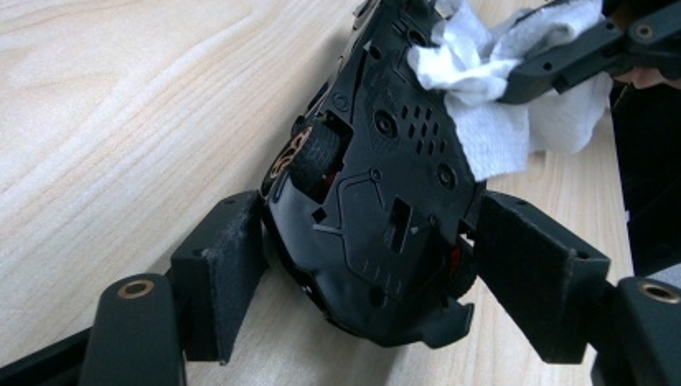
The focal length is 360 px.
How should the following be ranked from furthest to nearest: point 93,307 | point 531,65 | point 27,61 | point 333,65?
point 333,65, point 531,65, point 27,61, point 93,307

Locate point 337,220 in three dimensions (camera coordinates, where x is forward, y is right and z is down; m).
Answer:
(0.079, -0.001, 0.006)

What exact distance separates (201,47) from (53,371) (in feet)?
0.397

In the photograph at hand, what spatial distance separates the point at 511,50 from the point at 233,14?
0.117 m

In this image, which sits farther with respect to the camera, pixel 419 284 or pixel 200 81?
pixel 200 81

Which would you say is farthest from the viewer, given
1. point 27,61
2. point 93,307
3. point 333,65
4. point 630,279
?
point 333,65

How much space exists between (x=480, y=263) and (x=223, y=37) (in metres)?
0.131

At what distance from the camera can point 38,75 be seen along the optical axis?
0.353 ft

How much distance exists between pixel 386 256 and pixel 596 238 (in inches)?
6.29

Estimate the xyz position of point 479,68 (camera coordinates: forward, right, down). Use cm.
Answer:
(12.9, 5.0, -4.5)

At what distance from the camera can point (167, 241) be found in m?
0.099

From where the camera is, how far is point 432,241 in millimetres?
90

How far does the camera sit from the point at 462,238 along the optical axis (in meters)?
0.097

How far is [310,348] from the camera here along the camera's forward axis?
0.101 m

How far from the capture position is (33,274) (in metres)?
0.083

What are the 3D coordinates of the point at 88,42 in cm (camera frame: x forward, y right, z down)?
(12.0, -8.6, -5.1)

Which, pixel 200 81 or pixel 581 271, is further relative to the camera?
pixel 200 81

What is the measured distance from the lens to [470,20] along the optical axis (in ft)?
0.448

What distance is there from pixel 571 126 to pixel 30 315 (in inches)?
8.30

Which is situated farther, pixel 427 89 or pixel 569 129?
pixel 569 129

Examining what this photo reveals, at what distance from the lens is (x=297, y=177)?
0.080 meters

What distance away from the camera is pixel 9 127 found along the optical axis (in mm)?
97

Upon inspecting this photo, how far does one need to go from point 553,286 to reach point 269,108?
0.362ft
